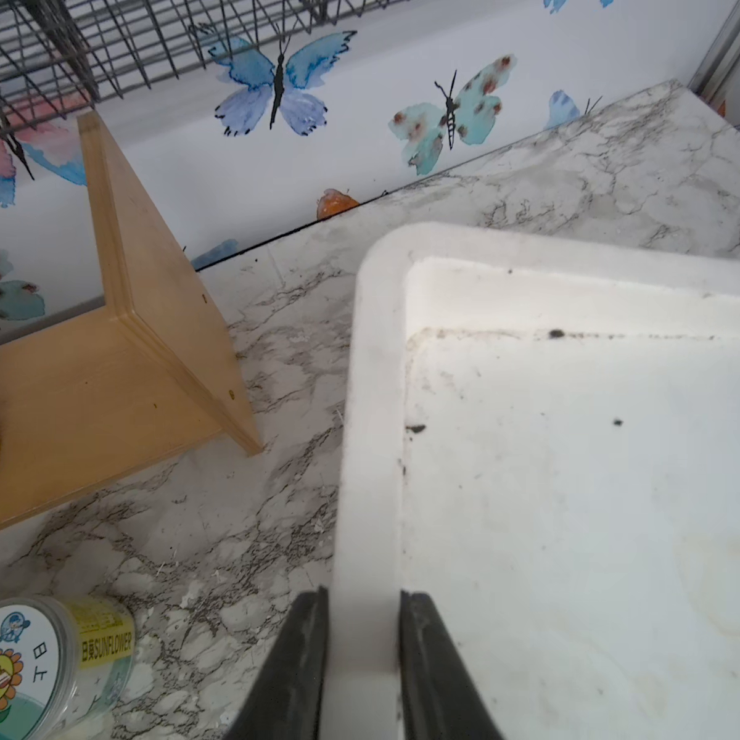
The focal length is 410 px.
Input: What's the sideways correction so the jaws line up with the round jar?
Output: 19.3 cm to the left
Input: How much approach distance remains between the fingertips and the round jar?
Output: 8.3 cm
